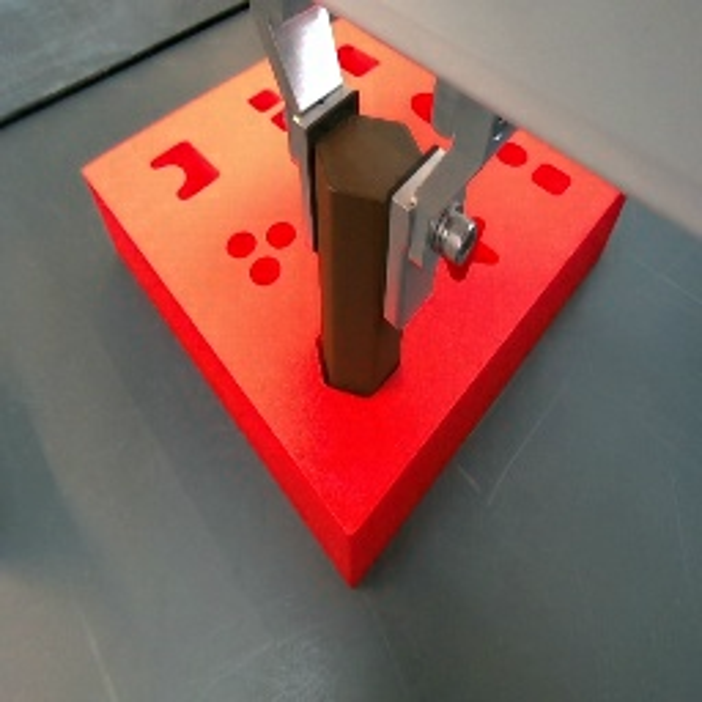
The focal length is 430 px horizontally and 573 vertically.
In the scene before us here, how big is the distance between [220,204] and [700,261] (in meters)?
0.296

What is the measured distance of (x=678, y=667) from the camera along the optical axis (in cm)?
16.5

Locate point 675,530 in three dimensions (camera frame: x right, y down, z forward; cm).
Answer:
(14.9, 6.1, 19.0)

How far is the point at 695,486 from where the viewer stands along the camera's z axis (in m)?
0.200

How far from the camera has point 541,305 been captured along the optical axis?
204mm

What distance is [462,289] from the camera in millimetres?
194

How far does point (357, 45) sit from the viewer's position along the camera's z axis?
0.305m

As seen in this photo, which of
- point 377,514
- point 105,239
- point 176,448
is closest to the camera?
point 377,514

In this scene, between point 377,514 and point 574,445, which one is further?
point 574,445

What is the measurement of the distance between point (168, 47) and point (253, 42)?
0.086m

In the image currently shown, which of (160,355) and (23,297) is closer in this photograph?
(160,355)

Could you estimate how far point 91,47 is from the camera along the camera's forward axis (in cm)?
39.4

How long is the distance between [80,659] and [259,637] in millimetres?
72

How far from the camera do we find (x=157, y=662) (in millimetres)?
170

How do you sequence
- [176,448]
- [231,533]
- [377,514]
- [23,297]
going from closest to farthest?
[377,514], [231,533], [176,448], [23,297]

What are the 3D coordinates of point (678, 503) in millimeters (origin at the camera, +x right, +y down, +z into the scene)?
(155, 53, 196)

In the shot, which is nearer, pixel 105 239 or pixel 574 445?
pixel 574 445

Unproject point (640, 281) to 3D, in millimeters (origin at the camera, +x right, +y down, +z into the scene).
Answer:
(184, -32, 262)

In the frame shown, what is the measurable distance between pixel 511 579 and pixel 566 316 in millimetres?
126

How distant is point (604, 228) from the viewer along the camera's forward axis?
0.238 metres

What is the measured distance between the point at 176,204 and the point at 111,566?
13.8 centimetres

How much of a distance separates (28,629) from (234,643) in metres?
0.087

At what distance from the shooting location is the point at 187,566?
188mm
